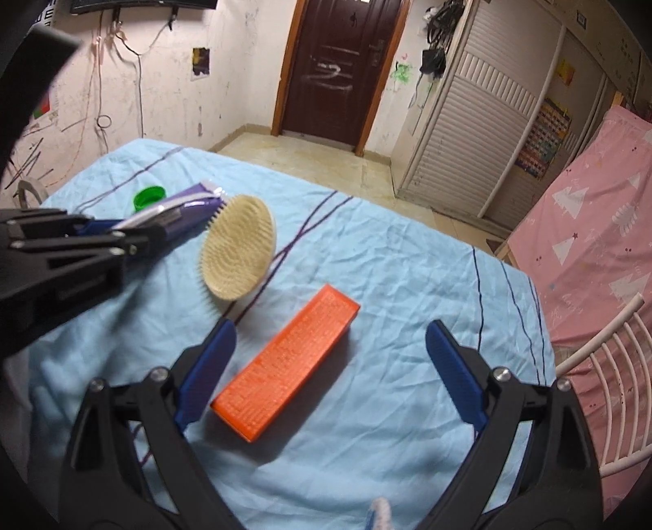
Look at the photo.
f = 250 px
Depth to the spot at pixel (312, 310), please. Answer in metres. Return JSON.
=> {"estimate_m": 0.128}
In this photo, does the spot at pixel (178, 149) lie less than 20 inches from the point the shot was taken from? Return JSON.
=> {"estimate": true}
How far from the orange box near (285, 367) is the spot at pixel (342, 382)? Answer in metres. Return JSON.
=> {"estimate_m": 0.040}
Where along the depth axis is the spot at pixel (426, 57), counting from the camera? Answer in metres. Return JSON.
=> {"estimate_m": 1.133}
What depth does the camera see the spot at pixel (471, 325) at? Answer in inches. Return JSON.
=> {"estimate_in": 6.7}
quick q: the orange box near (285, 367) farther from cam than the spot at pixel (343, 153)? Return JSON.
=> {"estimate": false}
